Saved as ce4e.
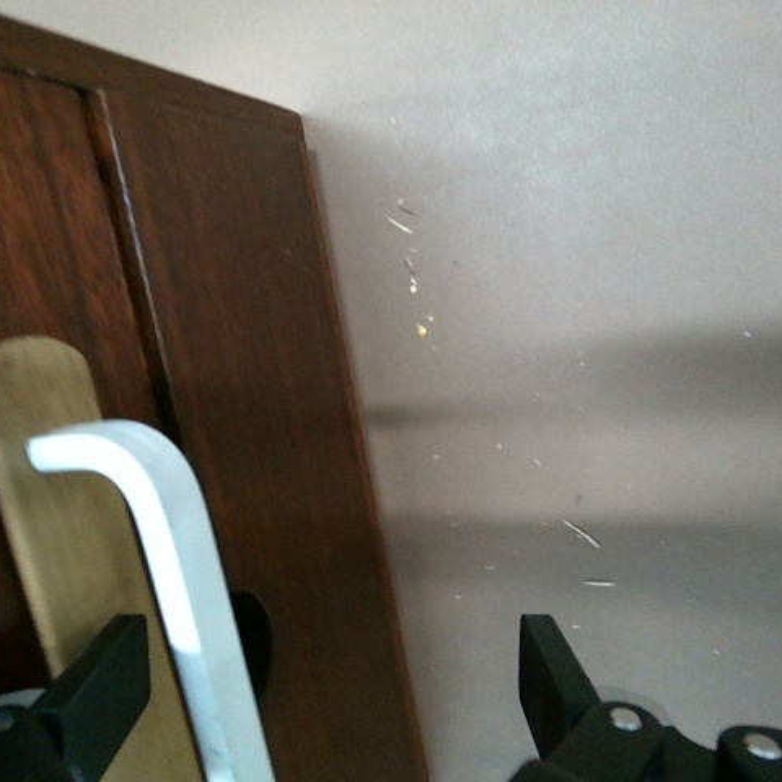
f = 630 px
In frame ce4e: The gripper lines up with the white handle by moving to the left.
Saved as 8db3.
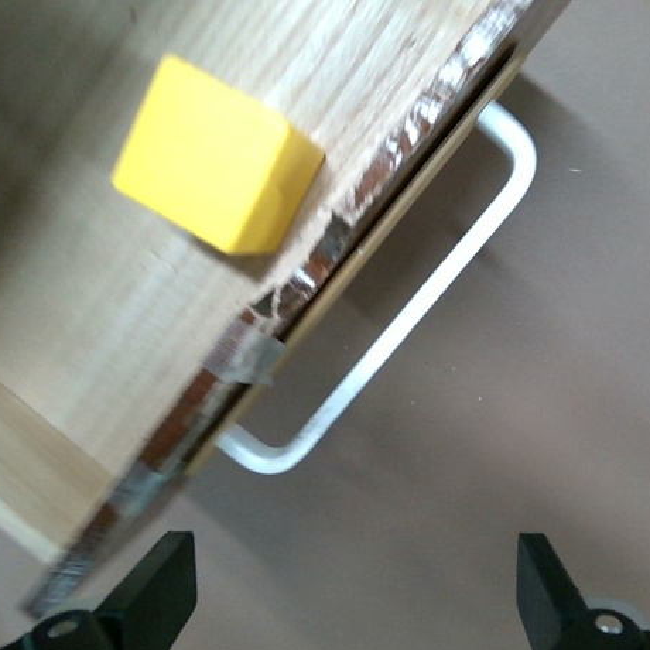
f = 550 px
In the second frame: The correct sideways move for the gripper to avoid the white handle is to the left.
